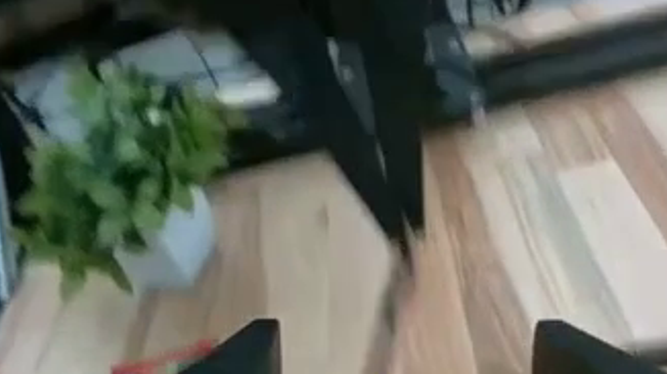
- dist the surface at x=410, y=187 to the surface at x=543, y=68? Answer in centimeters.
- Around 47.8 centimeters.
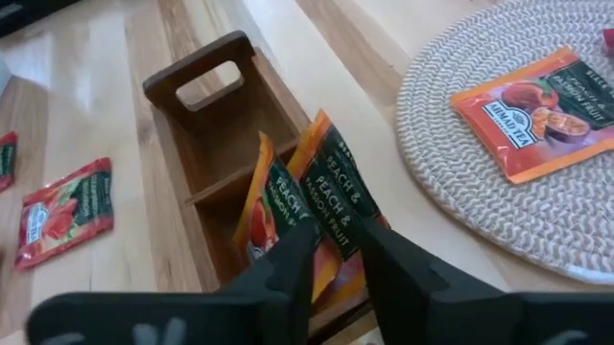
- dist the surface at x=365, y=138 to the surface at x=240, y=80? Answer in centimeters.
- Around 9.1 centimeters.
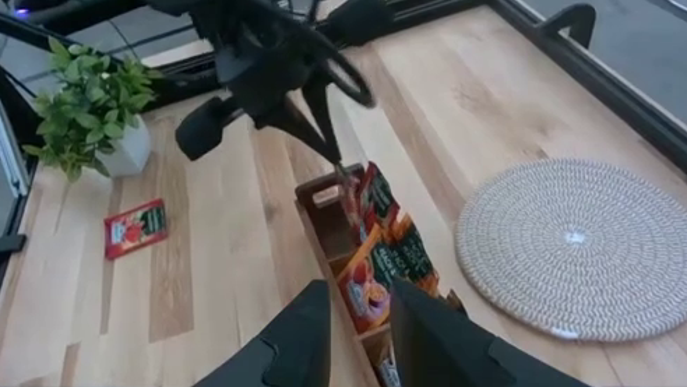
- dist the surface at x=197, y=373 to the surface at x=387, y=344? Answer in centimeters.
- Around 17.5 centimeters.
